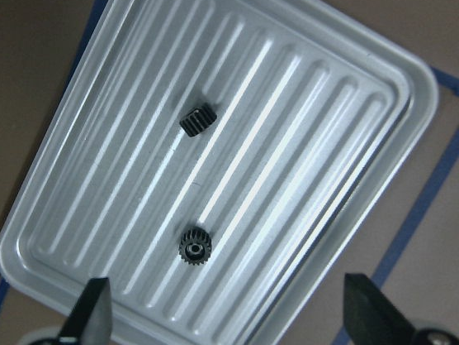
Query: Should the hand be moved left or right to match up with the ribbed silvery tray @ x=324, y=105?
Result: right
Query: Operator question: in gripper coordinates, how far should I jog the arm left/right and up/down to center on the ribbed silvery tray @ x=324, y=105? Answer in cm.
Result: right by 6.5 centimeters; up by 7.4 centimeters
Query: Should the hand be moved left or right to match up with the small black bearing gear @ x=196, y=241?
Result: left
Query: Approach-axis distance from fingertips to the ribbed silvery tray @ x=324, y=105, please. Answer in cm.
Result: 8.1 centimeters
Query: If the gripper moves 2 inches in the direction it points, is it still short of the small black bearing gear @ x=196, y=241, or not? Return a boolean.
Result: true
